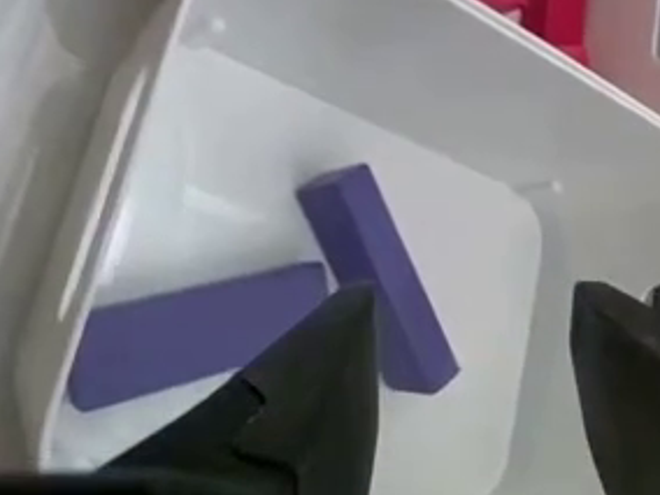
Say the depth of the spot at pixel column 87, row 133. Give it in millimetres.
216
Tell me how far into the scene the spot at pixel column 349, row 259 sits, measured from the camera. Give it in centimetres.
23.5
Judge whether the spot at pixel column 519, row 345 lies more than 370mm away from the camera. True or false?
false
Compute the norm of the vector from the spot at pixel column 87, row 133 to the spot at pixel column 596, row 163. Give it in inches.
6.7
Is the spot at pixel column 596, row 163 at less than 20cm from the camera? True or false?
false
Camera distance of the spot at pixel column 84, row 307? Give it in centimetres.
14.0
